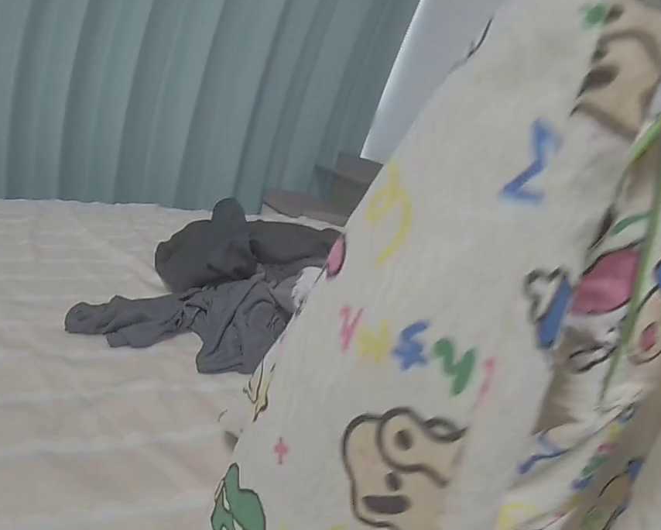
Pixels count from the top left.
What's the depth to point (420,80)?
1.51 metres
Distance from camera: which is greater, point (78,495) or point (430,389)?
point (78,495)
How far is point (337,194) from me, looking through this camera?
1.71 metres
Let me know the depth of point (373,94).
1.70 metres
distance camera point (103,509)
0.25 metres
What is the depth value of point (278,89)?
1.54 metres
I'm wondering how far point (337,194) is from point (373,94).
0.45 metres
